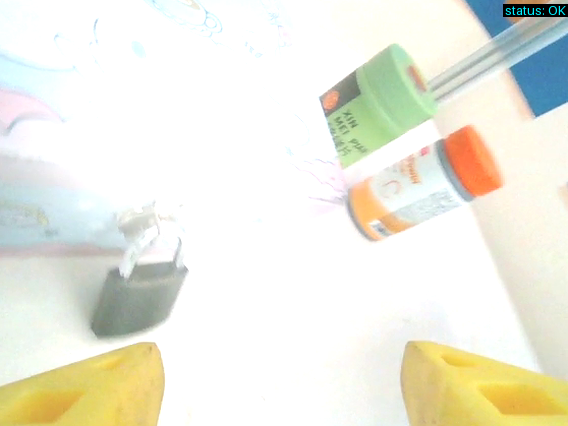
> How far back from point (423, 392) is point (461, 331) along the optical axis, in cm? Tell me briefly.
32.6 cm behind.
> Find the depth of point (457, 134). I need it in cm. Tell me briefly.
The camera is 28.7 cm from point (457, 134).
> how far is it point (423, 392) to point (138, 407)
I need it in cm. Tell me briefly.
About 5.8 cm apart.
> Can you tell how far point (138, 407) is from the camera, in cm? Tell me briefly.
Somewhere near 7.9 cm.
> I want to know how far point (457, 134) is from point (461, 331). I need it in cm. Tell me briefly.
I get 22.1 cm.
